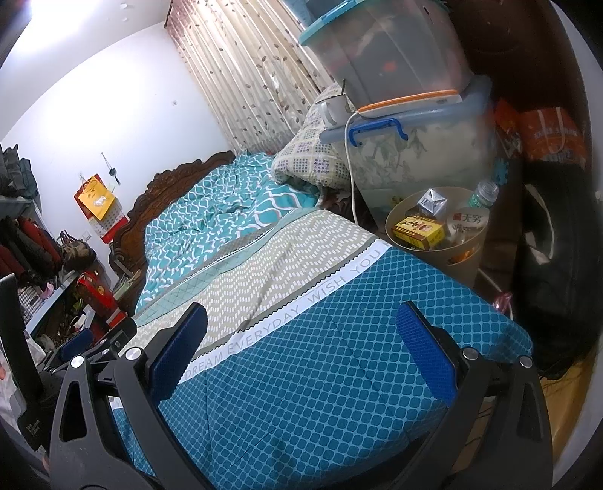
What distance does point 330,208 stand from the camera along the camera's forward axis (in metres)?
0.749

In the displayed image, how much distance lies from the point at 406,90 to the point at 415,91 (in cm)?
2.3

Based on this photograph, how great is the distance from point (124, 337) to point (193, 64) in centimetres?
287.8

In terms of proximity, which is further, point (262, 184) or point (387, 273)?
point (262, 184)

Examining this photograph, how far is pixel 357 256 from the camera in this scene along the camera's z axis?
0.397m

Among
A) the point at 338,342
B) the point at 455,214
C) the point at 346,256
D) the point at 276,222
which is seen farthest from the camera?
the point at 276,222

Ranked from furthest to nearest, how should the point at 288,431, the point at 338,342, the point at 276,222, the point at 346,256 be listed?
1. the point at 276,222
2. the point at 346,256
3. the point at 338,342
4. the point at 288,431

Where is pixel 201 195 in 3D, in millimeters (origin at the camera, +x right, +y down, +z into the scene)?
(-955, -452, 2072)

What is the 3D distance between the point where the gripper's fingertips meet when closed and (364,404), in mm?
157

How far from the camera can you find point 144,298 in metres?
0.835

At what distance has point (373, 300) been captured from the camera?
0.303 metres

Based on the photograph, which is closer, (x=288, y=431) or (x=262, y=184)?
(x=288, y=431)

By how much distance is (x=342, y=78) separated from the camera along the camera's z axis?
1.653 ft

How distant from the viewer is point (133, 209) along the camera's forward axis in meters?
1.909

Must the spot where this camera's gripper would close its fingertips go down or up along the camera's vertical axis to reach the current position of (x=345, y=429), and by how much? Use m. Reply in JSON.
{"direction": "down", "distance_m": 0.151}

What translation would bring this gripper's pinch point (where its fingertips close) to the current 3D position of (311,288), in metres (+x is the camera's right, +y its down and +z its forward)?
(0.017, 0.043, 0.262)

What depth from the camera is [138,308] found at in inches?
30.51

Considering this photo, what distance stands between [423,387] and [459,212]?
11.31 inches

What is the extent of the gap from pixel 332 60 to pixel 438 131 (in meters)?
0.337

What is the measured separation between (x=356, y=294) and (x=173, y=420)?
367 millimetres

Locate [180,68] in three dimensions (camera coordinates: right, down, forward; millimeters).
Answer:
(-1427, -2057, 1905)

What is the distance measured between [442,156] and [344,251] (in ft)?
0.984

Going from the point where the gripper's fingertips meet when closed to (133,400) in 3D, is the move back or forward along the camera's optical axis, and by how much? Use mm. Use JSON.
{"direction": "back", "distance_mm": 87}

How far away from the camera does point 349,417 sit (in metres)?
0.184

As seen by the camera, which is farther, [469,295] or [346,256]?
[346,256]

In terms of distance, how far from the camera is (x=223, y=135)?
239.4 centimetres

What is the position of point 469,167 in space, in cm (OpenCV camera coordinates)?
(36.2, -16.0, 38.4)
